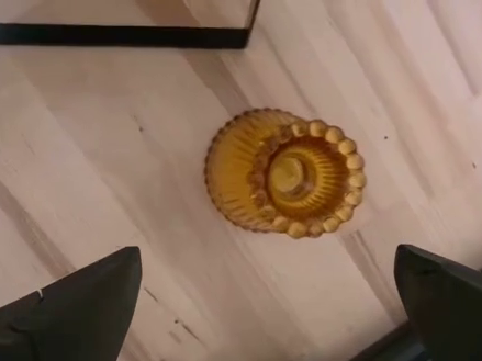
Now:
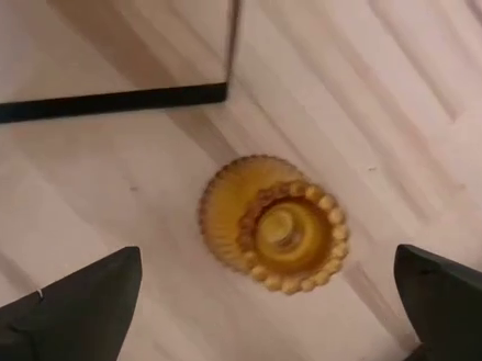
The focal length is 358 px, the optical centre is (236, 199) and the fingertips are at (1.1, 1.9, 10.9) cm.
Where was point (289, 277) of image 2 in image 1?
[298, 222]
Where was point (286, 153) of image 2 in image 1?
[300, 110]
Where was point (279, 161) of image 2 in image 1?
[292, 117]
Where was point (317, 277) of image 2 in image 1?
[326, 223]
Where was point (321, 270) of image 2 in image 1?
[331, 217]
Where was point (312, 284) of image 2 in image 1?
[320, 230]
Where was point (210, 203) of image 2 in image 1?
[218, 152]
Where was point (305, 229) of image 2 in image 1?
[318, 178]
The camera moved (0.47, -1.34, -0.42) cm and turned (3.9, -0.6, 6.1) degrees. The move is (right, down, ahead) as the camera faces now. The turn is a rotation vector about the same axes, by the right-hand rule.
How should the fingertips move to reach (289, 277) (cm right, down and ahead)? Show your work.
Match in image 1: (298, 222)
Lens distortion: small
Corrected for the turn = (298, 222) rotated by (-3.9, 0.6, -6.1) degrees = (306, 240)
Parallax in y = 240 - 277 = -37 px
Pixels from centre = 240 - 199 = 41 px
Depth = (focal length × move down - pixels from centre × move ahead) / parallax = (358 × (-1.34) - 41 × (-0.42)) / (-37) = (-479.72 - (-17.22)) / (-37) = -462.5 / (-37) = 12.5 cm
Right of the camera = (x - centre x) × depth / focal length = (289 - 236) × 12.5 / 358 = 1.9 cm
Down from the camera = (y - centre y) × depth / focal length = (277 - 199) × 12.5 / 358 = 2.7 cm
From the fingertips = (right, down, depth) - fingertips = (1.9, 2.7, 12.5) - (1.1, 1.9, 10.9) = (0.8, 0.8, 1.6) cm
Between the fingers? maybe
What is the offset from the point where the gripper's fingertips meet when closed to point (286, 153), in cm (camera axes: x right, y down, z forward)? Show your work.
Match in image 1: (300, 110)
Lens distortion: small
Corrected for the turn = (300, 110) rotated by (-3.9, 0.6, -6.1) degrees = (294, 129)
Parallax in y = 129 - 153 = -24 px
Pixels from centre = 129 - 199 = -70 px
Depth = (focal length × move down - pixels from centre × move ahead) / parallax = (358 × (-1.34) - (-70) × (-0.42)) / (-24) = (-479.72 - 29.4) / (-24) = -509.12 / (-24) = 21.2 cm
Right of the camera = (x - centre x) × depth / focal length = (286 - 236) × 21.2 / 358 = 3.0 cm
Down from the camera = (y - centre y) × depth / focal length = (153 - 199) × 21.2 / 358 = -2.7 cm
From the fingertips = (right, down, depth) - fingertips = (3.0, -2.7, 21.2) - (1.1, 1.9, 10.9) = (1.9, -4.6, 10.3) cm
Between the fingers? no
